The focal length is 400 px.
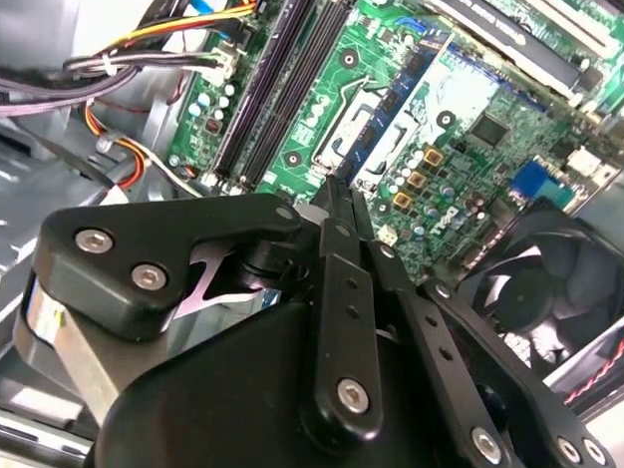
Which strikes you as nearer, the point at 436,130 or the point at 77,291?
the point at 77,291

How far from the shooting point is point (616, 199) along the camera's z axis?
22.3cm

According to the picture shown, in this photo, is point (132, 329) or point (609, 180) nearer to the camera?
point (132, 329)

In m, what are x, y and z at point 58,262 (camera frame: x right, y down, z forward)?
(-0.044, 0.005, 0.067)

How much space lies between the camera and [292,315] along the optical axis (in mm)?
85

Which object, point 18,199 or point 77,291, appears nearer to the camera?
point 77,291

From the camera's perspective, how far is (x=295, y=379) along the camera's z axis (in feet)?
0.231

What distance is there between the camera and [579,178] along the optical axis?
0.811ft

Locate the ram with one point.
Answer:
(366,141)

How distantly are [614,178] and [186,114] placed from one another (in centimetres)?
27.1

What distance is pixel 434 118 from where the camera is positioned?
260 millimetres

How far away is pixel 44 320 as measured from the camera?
0.075 m

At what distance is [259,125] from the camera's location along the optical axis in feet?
0.873

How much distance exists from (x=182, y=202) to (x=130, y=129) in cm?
22.5

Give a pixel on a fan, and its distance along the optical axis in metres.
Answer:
[529, 283], 0.209 metres

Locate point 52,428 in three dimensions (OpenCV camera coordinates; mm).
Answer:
(-133, 100, 200)

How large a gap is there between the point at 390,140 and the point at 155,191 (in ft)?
0.597

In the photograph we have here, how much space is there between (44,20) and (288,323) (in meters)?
0.292

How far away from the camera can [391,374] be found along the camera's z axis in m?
0.083
